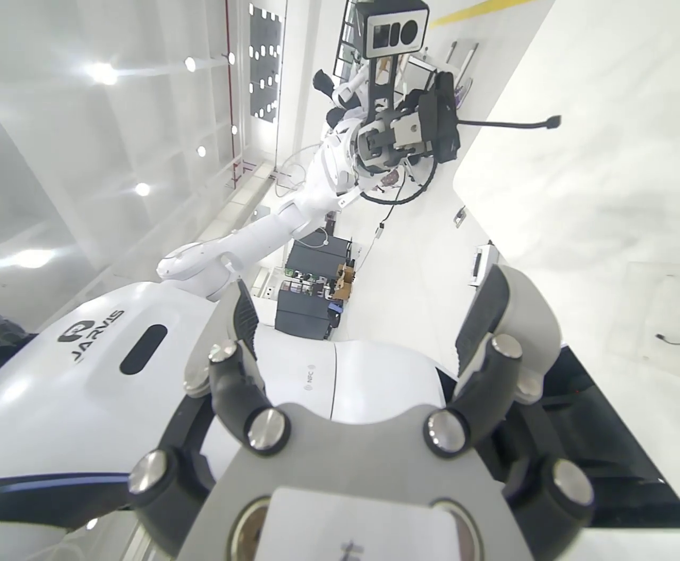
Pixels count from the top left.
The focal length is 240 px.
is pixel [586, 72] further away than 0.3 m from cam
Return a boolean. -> true
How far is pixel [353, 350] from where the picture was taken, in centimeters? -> around 42.7 cm
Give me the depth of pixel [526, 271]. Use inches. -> around 15.1 in
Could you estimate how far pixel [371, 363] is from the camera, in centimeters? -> around 40.6 cm
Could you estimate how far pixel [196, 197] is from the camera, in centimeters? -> around 563.8 cm
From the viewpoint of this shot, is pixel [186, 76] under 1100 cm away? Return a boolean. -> true
